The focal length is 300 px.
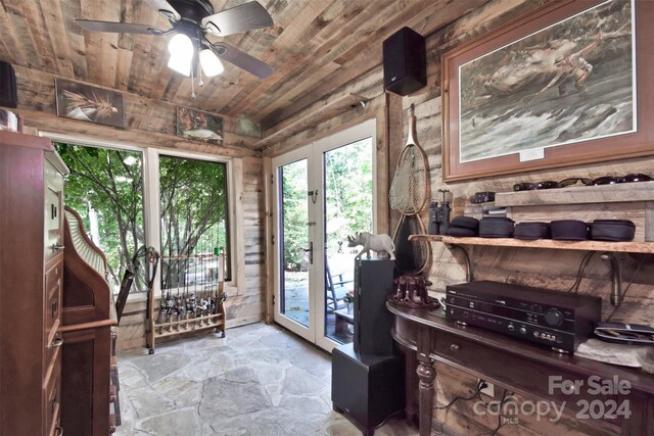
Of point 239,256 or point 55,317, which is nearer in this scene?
point 55,317

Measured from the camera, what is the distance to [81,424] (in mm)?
1449

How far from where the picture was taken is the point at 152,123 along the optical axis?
3.29 m

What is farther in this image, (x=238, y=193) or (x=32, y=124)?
(x=238, y=193)

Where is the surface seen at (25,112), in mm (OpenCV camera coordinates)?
(-2685, -936, 2629)

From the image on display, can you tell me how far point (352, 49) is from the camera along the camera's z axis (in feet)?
7.75

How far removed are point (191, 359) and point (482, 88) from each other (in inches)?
130

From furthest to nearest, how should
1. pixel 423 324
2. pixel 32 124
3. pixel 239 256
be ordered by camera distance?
pixel 239 256 > pixel 32 124 > pixel 423 324

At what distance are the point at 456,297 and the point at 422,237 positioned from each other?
0.43 m

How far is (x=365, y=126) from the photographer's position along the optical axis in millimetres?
2518

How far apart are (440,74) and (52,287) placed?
2.27 m

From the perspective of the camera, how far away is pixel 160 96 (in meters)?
3.21

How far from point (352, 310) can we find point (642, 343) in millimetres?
2054

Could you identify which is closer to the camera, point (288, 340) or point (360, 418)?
point (360, 418)

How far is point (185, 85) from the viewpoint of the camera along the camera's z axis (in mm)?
2973

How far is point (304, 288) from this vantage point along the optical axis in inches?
135

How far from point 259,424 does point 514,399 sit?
5.07 feet

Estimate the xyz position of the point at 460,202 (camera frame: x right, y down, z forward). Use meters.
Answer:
(0.81, -0.09, 1.80)

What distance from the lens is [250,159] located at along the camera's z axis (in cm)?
396

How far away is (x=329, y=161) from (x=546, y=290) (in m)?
2.13

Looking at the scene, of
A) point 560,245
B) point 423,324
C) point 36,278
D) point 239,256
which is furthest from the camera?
point 239,256

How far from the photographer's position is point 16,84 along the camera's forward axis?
2.58 meters

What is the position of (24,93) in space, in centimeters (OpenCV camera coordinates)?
(-272, -112, 266)
